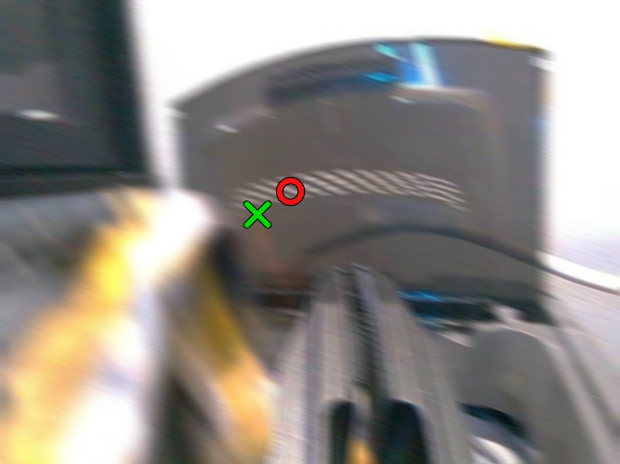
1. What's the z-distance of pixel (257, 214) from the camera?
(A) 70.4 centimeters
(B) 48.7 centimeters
(B)
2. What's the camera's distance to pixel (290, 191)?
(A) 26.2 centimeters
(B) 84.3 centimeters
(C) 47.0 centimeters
(C)
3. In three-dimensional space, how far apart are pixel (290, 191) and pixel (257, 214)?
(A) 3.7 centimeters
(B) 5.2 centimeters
(B)
